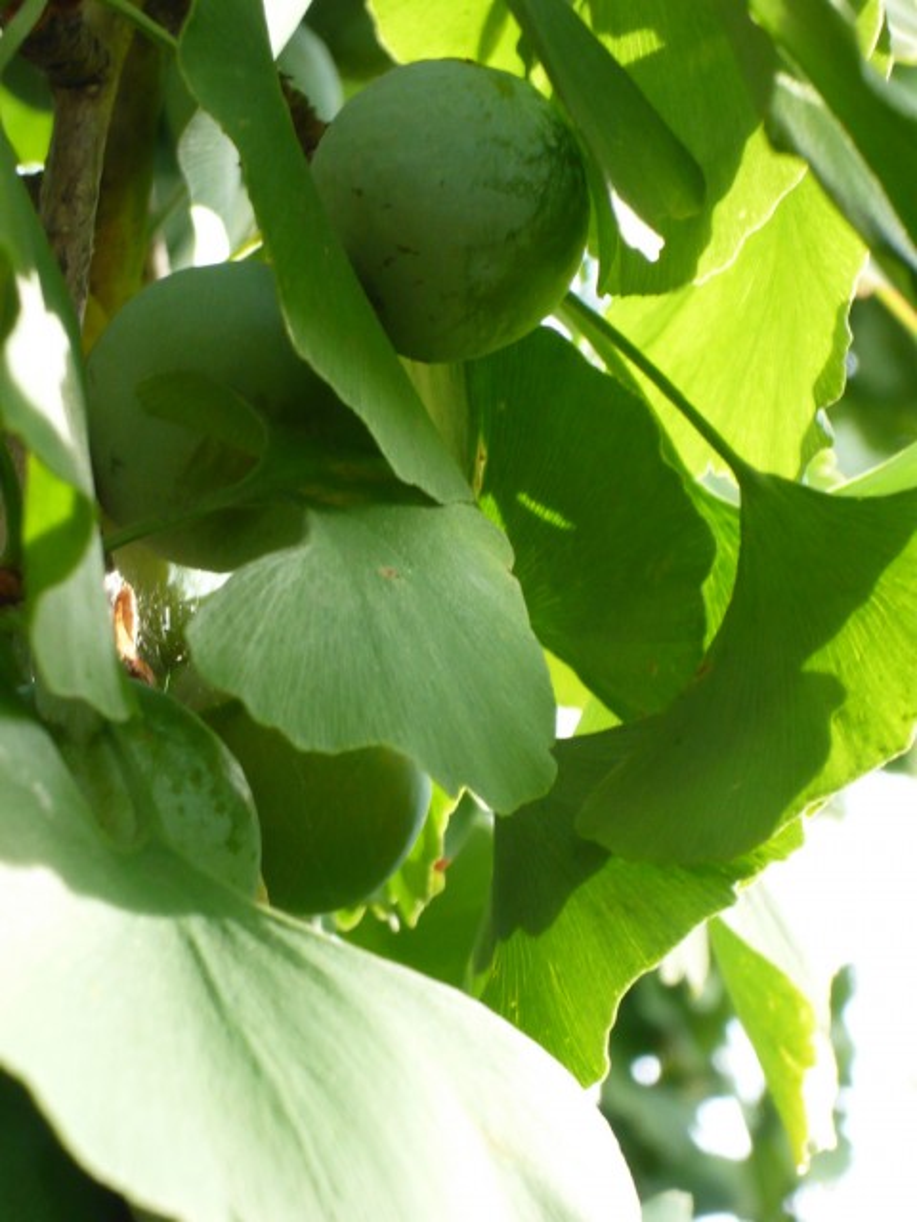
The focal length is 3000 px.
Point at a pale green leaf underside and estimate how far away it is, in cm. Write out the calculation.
Pixel: (392, 648)
Edges: (228, 583), (553, 709)
Apparent size = sqrt((553 - 228)^2 + (709 - 583)^2) = 349 px
Real size: about 2.6 cm
Depth = focal length * real size / apparent size = 3000 * 2.6 / 349 = 22.3 cm
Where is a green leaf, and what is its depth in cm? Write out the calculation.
Pixel: (591, 522)
Edges: (522, 342), (663, 701)
Apparent size = sqrt((663 - 522)^2 + (701 - 342)^2) = 386 px
Real size: about 3.5 cm
Depth = focal length * real size / apparent size = 3000 * 3.5 / 386 = 27.2 cm
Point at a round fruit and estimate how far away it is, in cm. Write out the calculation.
Pixel: (180, 455)
Edges: (191, 566), (211, 268)
Apparent size = sqrt((211 - 191)^2 + (566 - 268)^2) = 299 px
Real size: about 2.4 cm
Depth = focal length * real size / apparent size = 3000 * 2.4 / 299 = 24.1 cm
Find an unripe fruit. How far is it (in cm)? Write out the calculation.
Pixel: (453, 205)
Edges: (415, 63), (495, 346)
Apparent size = sqrt((495 - 415)^2 + (346 - 63)^2) = 294 px
Real size: about 2.4 cm
Depth = focal length * real size / apparent size = 3000 * 2.4 / 294 = 24.5 cm
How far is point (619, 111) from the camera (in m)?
0.246
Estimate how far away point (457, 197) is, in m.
0.240
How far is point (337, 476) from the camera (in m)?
0.236
